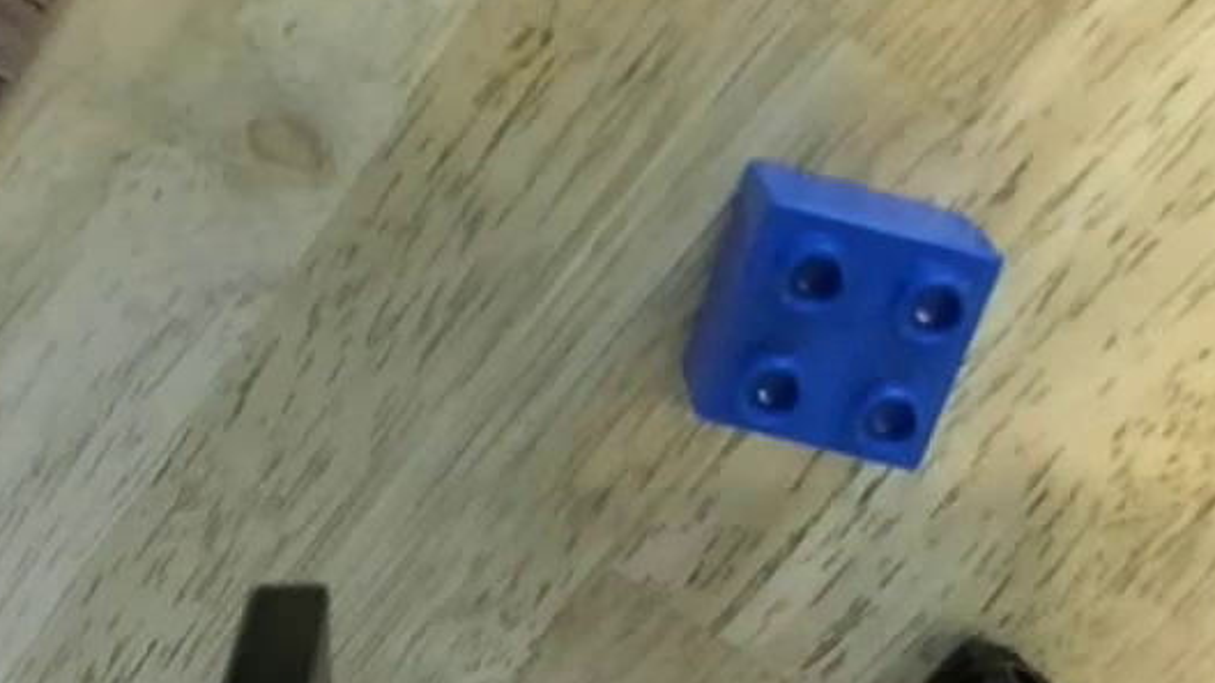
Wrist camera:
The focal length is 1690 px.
distance from camera to the blue block? No need to be exact. Write numbers in words.
twenty-two centimetres
Tell me the width of the blue block in the real world. No need to be exact. Write numbers in words.
three centimetres
